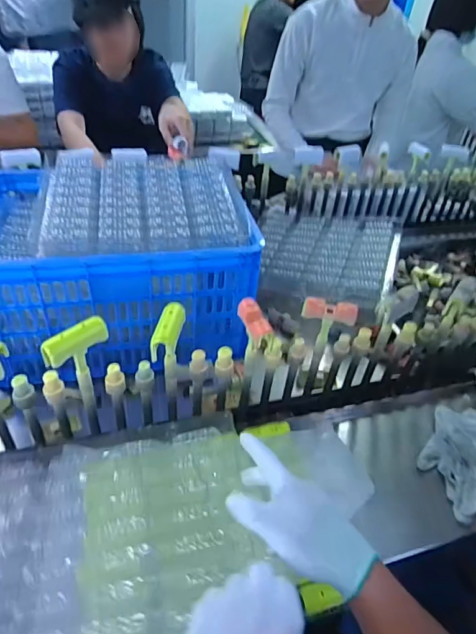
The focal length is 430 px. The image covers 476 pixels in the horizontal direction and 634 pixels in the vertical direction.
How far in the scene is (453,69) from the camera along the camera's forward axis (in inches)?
59.62

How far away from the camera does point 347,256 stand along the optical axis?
3.162ft

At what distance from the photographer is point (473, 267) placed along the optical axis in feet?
3.89

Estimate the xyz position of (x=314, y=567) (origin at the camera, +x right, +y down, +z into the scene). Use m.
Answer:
(0.070, 0.230, 0.400)

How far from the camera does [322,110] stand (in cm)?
142.5

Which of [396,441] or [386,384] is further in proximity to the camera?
[386,384]

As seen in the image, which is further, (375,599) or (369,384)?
(369,384)

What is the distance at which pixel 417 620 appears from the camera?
1.270 feet

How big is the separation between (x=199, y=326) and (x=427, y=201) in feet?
3.13

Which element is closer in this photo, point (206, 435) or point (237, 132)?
point (206, 435)

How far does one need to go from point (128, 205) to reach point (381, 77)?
1.09 meters

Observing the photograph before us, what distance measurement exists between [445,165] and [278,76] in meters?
0.62

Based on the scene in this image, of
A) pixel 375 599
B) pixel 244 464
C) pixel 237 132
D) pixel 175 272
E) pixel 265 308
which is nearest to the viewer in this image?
pixel 375 599

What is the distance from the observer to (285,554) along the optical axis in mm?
411

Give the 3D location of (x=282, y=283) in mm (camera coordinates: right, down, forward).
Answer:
(101, -77, 960)

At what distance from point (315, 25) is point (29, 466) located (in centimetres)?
141.3

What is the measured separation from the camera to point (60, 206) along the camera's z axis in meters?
0.73

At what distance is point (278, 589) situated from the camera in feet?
1.26

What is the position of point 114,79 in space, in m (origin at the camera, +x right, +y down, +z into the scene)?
(-0.416, -0.799, 1.408)

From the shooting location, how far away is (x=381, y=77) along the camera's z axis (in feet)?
4.54

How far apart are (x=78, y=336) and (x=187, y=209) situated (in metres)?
0.34

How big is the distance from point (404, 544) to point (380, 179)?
0.97 m

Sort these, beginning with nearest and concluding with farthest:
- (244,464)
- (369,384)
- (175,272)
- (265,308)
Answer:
(244,464) < (175,272) < (369,384) < (265,308)
